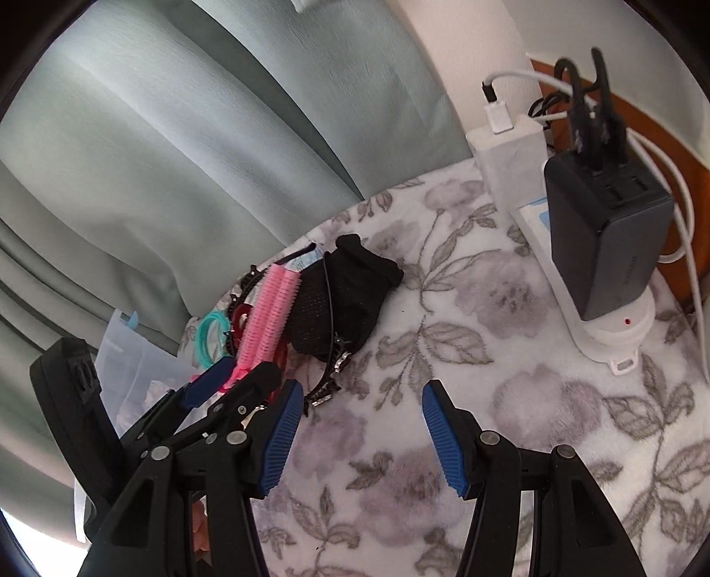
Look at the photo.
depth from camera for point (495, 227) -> 7.0 inches
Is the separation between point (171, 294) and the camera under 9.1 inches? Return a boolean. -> false
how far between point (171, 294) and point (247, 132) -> 15.3 inches
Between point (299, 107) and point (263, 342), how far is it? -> 7.5 inches
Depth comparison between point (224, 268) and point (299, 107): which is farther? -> point (224, 268)
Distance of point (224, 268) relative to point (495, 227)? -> 13.5 inches
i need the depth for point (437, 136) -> 8.7 inches
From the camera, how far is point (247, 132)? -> 7.1 inches
